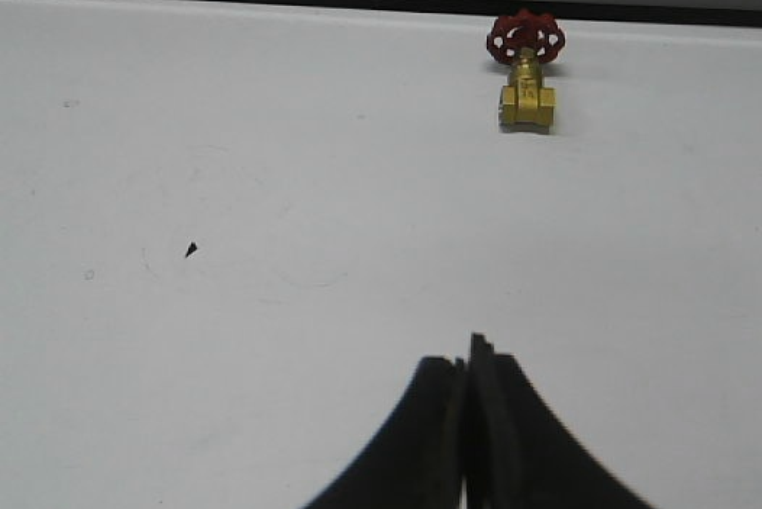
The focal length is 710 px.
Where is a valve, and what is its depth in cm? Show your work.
Location: (526, 39)
Edges: (522, 123), (526, 11)
Size in pixels = sqrt((526 - 522)^2 + (123 - 11)^2) = 112 px
True size ≈ 7.3 cm
Distance = focal length * true size / size in pixels = 710 * 7.3 / 112 = 46.3 cm
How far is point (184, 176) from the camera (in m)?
0.422
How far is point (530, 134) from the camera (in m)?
0.458
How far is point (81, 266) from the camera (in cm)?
38.0
